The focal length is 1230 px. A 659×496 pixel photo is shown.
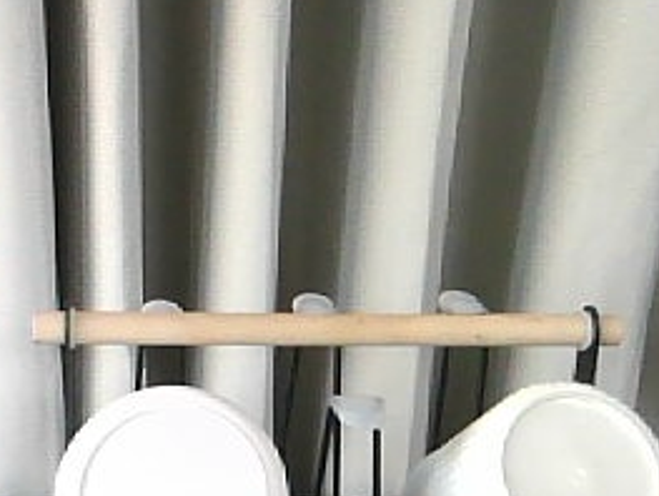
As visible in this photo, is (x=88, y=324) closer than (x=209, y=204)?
Yes

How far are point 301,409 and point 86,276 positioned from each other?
134 millimetres

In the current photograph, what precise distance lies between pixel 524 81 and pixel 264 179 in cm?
15.3

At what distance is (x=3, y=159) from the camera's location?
58.8cm

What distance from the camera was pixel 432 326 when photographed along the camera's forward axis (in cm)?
50.9

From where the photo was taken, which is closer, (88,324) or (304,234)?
(88,324)

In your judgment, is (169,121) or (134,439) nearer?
(134,439)

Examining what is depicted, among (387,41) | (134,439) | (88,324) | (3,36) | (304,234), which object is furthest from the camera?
(304,234)

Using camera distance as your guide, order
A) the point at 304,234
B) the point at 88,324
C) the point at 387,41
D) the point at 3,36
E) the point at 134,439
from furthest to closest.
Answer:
the point at 304,234 > the point at 387,41 > the point at 3,36 > the point at 88,324 > the point at 134,439

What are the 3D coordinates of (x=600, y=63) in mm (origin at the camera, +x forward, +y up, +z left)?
(625, 90, -133)

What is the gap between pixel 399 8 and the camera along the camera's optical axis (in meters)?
0.60

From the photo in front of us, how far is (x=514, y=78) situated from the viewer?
0.66m

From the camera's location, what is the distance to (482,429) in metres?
0.47

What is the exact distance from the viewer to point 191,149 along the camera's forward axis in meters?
0.64

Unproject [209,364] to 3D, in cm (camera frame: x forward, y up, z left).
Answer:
(63.2, -6.0, 6.2)

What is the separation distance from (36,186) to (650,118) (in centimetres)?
30.6

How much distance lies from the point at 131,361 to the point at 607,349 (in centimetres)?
26.3

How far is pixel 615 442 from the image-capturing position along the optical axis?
468mm

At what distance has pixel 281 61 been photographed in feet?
1.96

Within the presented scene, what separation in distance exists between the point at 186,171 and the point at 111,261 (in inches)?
2.65

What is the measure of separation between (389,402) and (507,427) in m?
0.19

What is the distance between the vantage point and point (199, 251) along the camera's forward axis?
25.41 inches

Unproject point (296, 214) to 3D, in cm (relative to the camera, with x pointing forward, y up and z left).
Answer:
(66.8, 1.8, 1.8)
